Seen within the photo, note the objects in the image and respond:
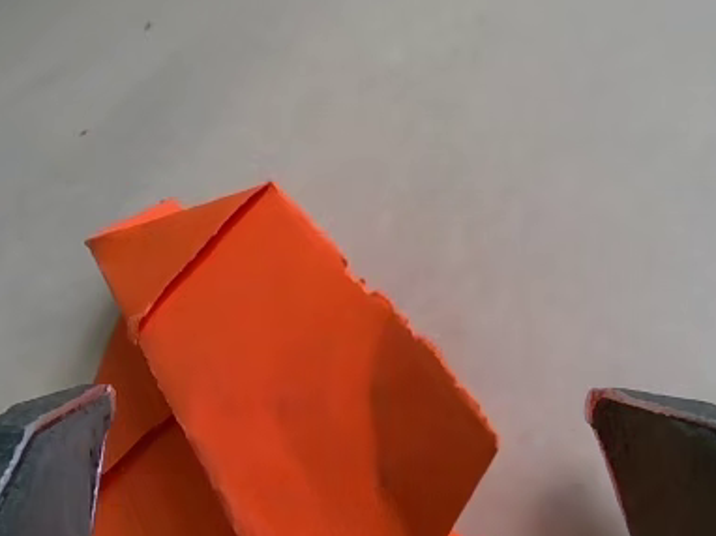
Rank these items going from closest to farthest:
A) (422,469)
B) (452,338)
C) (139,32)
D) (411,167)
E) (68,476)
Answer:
1. (68,476)
2. (422,469)
3. (452,338)
4. (411,167)
5. (139,32)

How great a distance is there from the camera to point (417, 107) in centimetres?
17.5

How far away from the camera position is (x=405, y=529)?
99mm

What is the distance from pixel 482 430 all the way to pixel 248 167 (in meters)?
0.107

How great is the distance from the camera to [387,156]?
16.9 cm

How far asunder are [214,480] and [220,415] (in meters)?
0.012

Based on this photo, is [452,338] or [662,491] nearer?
[662,491]

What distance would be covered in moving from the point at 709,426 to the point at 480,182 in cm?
8.1

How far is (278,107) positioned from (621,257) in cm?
10.6

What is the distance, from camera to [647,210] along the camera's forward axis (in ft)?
0.430

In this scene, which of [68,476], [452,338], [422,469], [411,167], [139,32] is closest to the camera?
[68,476]

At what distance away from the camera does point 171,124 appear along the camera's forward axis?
0.216 m

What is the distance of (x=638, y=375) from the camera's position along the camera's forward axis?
11.0 centimetres

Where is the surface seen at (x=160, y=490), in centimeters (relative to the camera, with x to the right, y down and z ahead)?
(-3.7, 4.1, 13.1)

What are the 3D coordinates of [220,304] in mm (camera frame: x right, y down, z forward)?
(-25, 7, 133)

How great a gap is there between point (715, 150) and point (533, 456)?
6.5 centimetres

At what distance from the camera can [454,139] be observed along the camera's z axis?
6.42 inches

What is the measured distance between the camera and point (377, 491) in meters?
0.103

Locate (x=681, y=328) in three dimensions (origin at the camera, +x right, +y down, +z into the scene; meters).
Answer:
(0.049, 0.009, 0.113)

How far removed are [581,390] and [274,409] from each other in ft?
0.157

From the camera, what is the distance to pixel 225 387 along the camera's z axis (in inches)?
4.79

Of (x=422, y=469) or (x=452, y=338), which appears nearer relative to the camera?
(x=422, y=469)

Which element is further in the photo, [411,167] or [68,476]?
[411,167]
